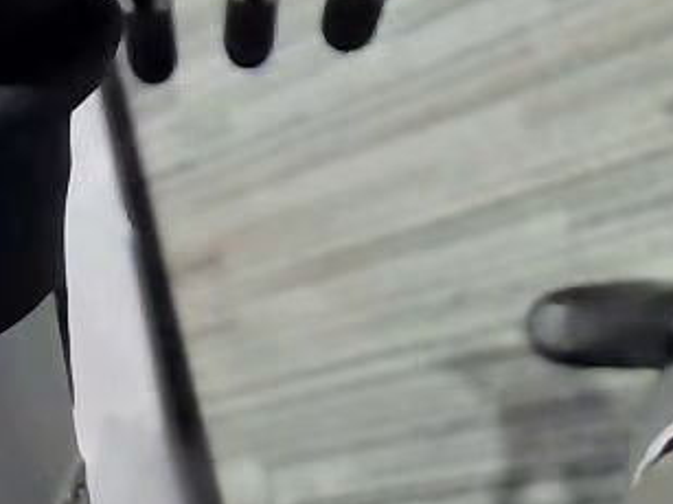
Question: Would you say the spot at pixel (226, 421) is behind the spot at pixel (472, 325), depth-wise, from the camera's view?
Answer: yep

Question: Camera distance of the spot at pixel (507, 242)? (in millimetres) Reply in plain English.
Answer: The distance between the lens and the spot at pixel (507, 242) is 575 mm.

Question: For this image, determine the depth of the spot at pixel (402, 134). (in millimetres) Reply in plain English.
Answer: The distance between the lens and the spot at pixel (402, 134) is 615 mm.

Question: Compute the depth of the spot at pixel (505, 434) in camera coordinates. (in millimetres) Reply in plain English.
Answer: From the lens, the spot at pixel (505, 434) is about 569 mm away.

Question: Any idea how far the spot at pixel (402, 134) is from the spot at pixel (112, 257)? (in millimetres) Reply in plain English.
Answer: Between the spot at pixel (402, 134) and the spot at pixel (112, 257), the distance is 311 mm.

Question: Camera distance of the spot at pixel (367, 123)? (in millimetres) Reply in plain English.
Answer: The spot at pixel (367, 123) is at a depth of 630 mm.

